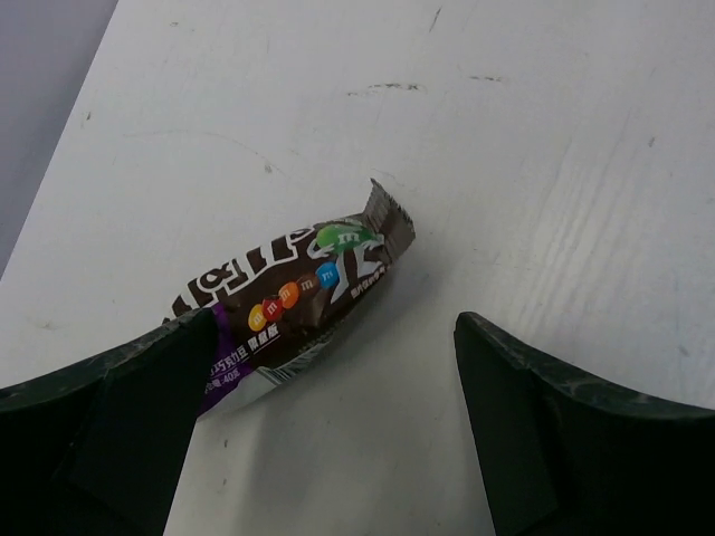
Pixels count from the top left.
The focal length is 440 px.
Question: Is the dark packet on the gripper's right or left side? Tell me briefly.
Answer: Left, as far as I can tell.

